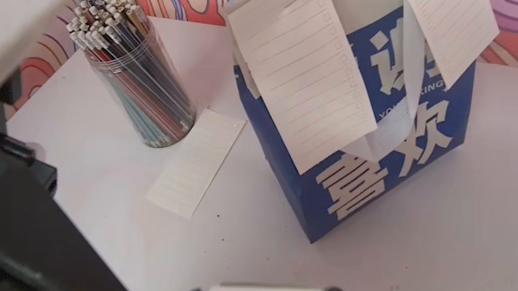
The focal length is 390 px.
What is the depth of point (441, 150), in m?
0.405
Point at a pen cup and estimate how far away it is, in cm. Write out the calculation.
Position in the image: (140, 75)
Endpoints: (121, 104), (175, 71)
Size in the image = sqrt((175 - 121)**2 + (104 - 71)**2) = 63 px
Real size ~ 7.4 cm
Depth = focal length * real size / size in the image = 390 * 7.4 / 63 = 45.8 cm
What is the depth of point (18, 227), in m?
0.099
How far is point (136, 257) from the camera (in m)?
0.430
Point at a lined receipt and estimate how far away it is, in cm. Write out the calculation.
Position in the image: (290, 37)
Endpoints: (260, 92), (350, 49)
Size in the image = sqrt((350 - 260)**2 + (92 - 49)**2) = 100 px
Real size ~ 7.0 cm
Depth = focal length * real size / size in the image = 390 * 7.0 / 100 = 27.3 cm
